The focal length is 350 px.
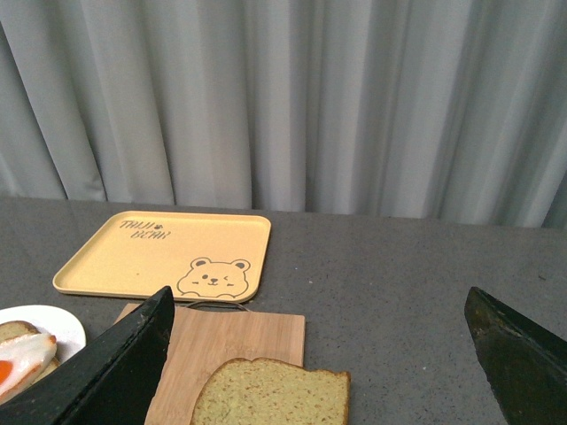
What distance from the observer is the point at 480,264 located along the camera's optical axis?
1.896 feet

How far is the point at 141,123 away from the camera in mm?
639

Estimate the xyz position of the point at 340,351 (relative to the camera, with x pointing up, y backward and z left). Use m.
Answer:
(-0.164, -0.428, -0.069)

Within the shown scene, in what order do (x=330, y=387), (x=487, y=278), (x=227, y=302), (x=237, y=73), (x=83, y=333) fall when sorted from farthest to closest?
(x=237, y=73), (x=487, y=278), (x=227, y=302), (x=83, y=333), (x=330, y=387)

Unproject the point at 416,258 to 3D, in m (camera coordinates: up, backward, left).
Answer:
(-0.071, -0.590, -0.223)

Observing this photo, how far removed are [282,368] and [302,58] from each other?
1.588 ft

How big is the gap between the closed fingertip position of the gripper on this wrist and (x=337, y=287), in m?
0.442

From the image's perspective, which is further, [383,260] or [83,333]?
[383,260]

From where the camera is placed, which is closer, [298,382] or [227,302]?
[298,382]

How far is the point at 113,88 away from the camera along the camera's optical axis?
59.7 cm

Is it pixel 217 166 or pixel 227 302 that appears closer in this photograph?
pixel 227 302

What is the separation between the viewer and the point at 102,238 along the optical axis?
63.8 centimetres

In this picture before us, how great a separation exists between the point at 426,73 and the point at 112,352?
0.644 meters

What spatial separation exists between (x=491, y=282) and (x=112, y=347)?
23.20 inches

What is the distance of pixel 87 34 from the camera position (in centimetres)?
57.4

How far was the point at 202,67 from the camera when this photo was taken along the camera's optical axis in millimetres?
581

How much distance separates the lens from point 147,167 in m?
0.695

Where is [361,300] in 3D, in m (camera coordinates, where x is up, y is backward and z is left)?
(-0.120, -0.502, -0.111)

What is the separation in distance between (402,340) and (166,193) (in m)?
0.533

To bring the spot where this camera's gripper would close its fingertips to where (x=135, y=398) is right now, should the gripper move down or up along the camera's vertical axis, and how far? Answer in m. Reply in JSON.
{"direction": "down", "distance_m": 0.019}

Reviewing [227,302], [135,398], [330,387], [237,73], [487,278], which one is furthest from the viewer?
[237,73]

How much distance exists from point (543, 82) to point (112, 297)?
759mm

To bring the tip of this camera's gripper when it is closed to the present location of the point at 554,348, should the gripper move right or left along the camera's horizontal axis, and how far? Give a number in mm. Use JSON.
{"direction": "right", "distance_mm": 48}

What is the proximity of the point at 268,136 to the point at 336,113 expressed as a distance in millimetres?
132

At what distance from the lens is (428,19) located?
0.554 metres

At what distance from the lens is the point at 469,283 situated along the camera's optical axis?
21.01 inches

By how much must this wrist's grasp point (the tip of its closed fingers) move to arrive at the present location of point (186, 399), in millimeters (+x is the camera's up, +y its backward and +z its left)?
(-167, -262, 109)
